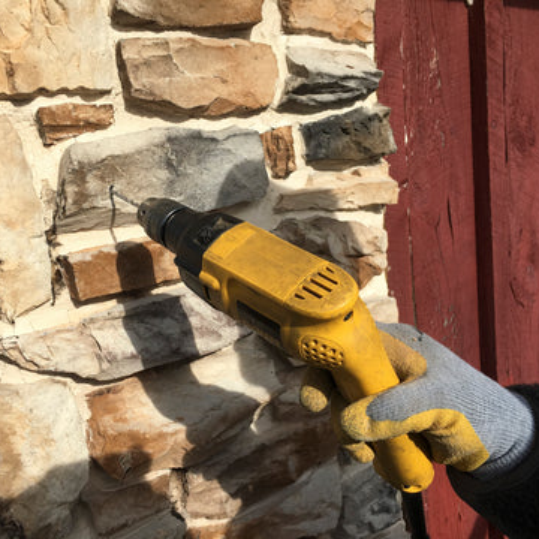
- Along its longest axis, how long is the brown stone at column 198, row 75 (centimeters)? Number only.
= 13.0
- I want to know how far the yellow power drill at column 288, row 309 is from the glove cuff at column 512, row 445. Report lengths in centimeters. Number only.
= 22.9
- How wide does the yellow power drill measure (centimeters)? Number only.
= 7.6
- What's your best estimate of how long the yellow power drill is (centimeters)? Number only.
= 29.3
- distance camera the gray work glove
Report lengths in centimeters. Number only.
= 61.8
